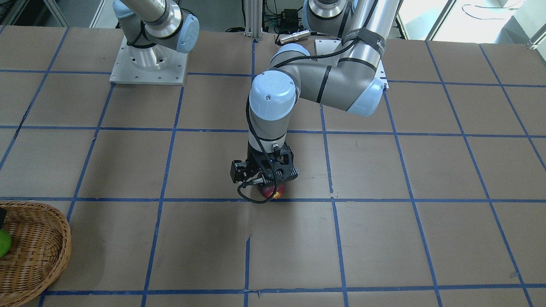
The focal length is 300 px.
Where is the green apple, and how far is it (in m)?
(6, 240), 0.719 m
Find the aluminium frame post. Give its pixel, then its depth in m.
(254, 8), 1.089 m
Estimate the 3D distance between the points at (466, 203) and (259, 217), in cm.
61.0
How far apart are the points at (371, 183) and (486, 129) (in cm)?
48.5
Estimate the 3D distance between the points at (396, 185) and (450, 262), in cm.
24.4
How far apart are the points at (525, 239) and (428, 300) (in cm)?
35.4
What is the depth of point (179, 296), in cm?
71.8
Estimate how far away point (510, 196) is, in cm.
90.0
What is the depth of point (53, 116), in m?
0.964
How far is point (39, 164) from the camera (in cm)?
87.4
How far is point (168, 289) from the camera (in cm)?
72.9
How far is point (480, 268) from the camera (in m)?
0.786
